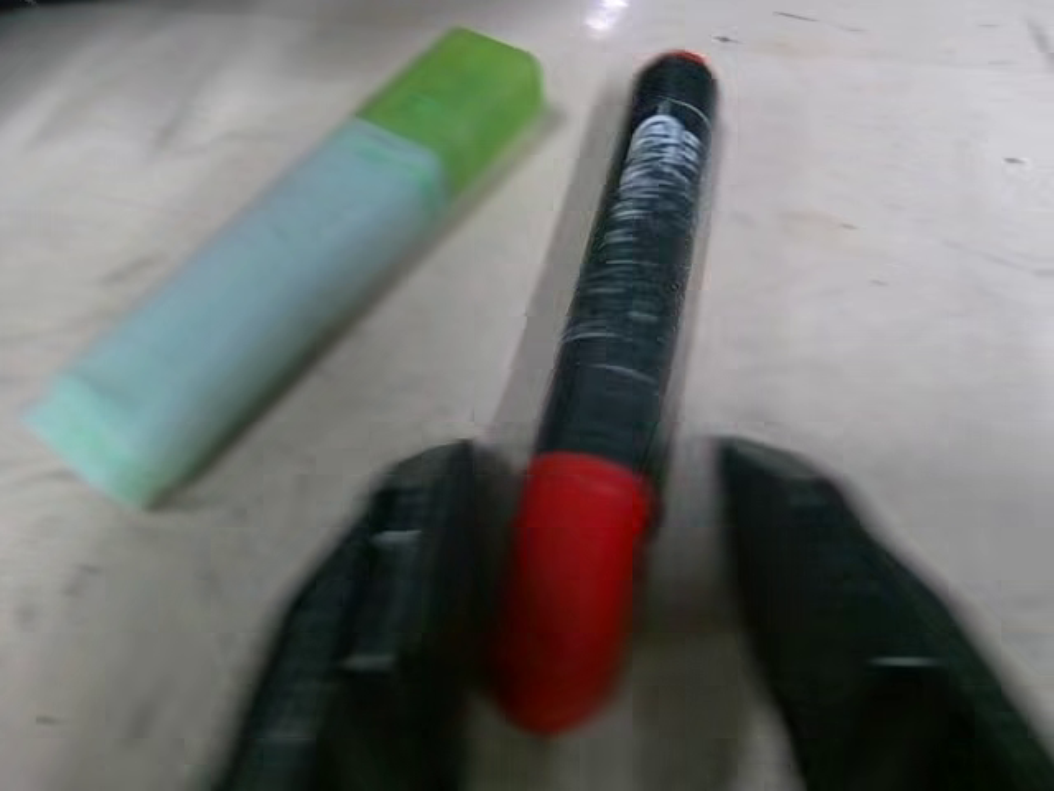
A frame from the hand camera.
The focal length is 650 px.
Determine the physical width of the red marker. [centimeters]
1.7 cm
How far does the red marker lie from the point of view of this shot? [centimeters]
8.3 cm
